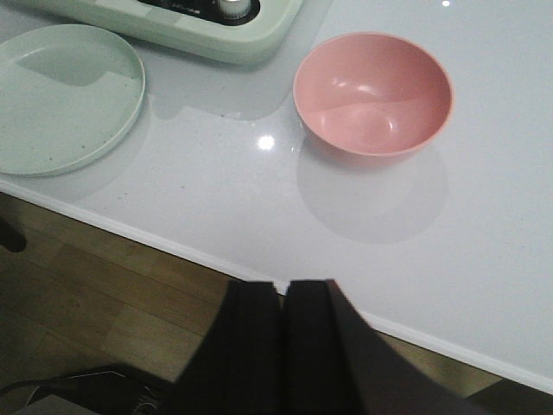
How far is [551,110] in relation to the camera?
418 mm

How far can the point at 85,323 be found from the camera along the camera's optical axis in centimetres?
110.4

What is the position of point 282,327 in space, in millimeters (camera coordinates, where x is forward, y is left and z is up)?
(95, -2, -29)

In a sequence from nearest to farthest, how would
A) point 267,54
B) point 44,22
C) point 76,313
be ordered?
1. point 267,54
2. point 44,22
3. point 76,313

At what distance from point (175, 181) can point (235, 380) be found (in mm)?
331

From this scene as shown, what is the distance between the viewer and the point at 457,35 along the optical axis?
1.537 ft

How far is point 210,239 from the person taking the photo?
1.195 ft

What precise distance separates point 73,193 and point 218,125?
0.147 metres

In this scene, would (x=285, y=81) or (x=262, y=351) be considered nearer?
(x=262, y=351)

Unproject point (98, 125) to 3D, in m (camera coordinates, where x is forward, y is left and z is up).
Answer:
(0.415, 0.170, 0.069)

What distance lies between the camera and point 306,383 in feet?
0.251

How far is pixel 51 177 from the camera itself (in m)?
0.394

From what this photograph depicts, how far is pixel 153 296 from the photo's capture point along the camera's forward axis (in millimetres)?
1126

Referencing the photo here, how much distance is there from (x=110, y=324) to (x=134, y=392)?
229mm

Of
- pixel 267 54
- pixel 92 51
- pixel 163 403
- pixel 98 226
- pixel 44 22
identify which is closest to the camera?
pixel 163 403

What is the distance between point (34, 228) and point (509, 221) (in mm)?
1238

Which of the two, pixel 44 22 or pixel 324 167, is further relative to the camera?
pixel 44 22

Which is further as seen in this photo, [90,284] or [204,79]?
[90,284]

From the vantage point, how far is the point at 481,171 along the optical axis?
0.388m

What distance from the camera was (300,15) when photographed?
48.9cm

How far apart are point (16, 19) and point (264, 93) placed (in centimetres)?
31.0

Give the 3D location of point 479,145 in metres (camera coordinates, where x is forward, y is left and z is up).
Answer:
(0.401, -0.193, 0.048)

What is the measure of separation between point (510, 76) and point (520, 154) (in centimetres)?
9.6
